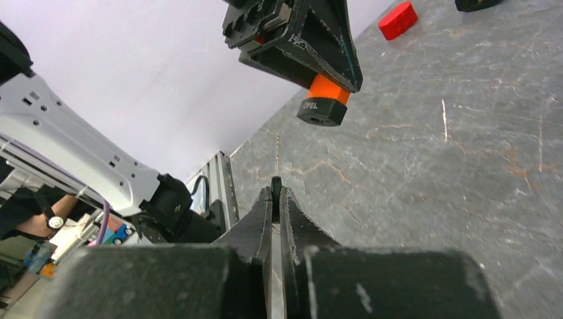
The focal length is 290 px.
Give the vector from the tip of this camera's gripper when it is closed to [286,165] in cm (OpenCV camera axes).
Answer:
(1.2, -0.8, 34.2)

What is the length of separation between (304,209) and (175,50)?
46.6 cm

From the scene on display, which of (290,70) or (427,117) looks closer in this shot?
(290,70)

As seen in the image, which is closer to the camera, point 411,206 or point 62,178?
point 411,206

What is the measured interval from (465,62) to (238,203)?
0.41 metres

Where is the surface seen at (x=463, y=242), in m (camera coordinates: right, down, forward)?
(0.151, 0.067, 0.235)

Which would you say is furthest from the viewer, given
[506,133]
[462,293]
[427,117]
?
[427,117]

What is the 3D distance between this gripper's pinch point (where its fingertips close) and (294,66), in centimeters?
13.6

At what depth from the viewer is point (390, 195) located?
312 mm

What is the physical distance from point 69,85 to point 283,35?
24.97 inches

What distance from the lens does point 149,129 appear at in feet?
2.26

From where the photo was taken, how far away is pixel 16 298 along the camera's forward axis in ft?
13.58

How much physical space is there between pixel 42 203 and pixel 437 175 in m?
1.41

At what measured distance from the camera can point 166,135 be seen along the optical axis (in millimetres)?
705

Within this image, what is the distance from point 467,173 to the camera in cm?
26.9

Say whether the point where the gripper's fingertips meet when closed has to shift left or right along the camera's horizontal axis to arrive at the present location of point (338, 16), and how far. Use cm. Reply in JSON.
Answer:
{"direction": "right", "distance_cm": 4.2}

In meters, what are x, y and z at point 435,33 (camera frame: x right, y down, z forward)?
(0.242, -0.198, 0.443)

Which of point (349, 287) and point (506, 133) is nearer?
point (349, 287)

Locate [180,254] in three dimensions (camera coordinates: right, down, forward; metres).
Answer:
(-0.012, 0.011, 0.034)

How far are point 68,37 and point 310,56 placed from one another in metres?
0.61

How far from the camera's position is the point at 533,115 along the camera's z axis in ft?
0.86

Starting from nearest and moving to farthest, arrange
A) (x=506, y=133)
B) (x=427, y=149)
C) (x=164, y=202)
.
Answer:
(x=506, y=133) → (x=427, y=149) → (x=164, y=202)

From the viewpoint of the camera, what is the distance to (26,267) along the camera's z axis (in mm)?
4160

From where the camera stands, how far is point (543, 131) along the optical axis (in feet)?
0.81

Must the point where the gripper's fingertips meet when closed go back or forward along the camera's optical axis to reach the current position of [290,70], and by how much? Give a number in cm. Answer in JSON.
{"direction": "forward", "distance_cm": 9.3}

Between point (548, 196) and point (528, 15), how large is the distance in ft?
0.83

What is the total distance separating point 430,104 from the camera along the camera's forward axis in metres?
0.36
